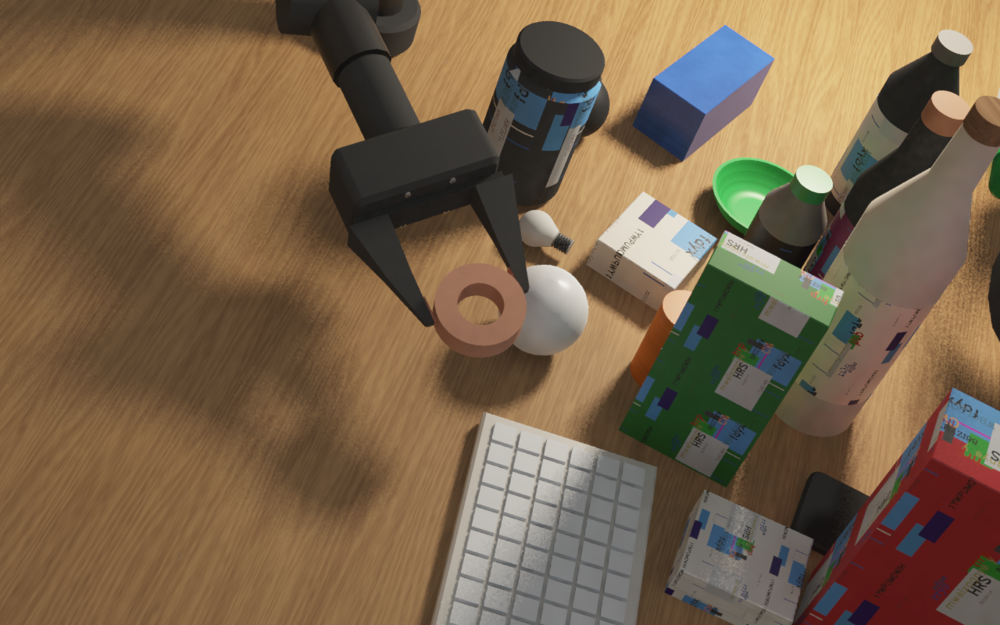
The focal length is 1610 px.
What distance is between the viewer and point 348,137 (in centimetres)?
130.0

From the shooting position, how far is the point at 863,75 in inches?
61.12

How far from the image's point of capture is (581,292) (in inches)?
46.09

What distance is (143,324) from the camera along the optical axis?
1.12 meters

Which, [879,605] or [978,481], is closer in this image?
[978,481]

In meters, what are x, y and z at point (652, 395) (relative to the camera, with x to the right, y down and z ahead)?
(0.108, 0.059, 1.135)

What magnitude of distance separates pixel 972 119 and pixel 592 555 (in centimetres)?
37.5

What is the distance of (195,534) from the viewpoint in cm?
102.0

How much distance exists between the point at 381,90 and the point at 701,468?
355 millimetres

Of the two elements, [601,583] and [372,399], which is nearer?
[601,583]

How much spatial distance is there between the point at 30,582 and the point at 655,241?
0.55 meters

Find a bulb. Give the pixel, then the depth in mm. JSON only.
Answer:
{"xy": [543, 232], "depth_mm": 1254}

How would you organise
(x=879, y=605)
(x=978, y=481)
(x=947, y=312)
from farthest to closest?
1. (x=947, y=312)
2. (x=879, y=605)
3. (x=978, y=481)

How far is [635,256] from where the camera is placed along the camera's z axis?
1.25 metres

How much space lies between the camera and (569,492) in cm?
110.1

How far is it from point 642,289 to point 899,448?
0.23 meters

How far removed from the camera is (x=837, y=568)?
41.14 inches

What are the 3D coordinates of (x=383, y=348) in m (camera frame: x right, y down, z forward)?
(-0.084, 0.026, 1.164)
